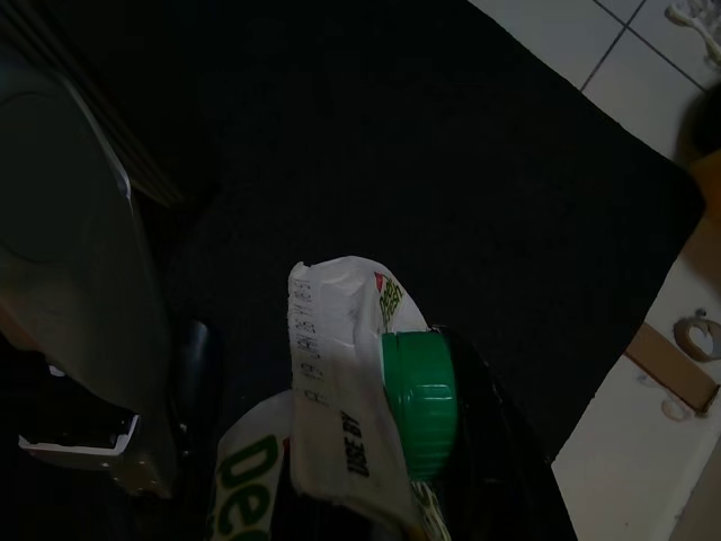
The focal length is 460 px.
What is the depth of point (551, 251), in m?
0.580
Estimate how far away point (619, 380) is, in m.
0.559
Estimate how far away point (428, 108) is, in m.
0.597
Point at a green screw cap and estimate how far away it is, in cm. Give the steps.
Location: (417, 400)
Edges: (391, 410), (456, 398)
Apparent span = sqrt((456 - 391)^2 + (410 - 398)^2) = 66 px
Physical span: about 1.0 cm
Distance = focal length * physical span / apparent span = 460 * 1.0 / 66 = 7.0 cm
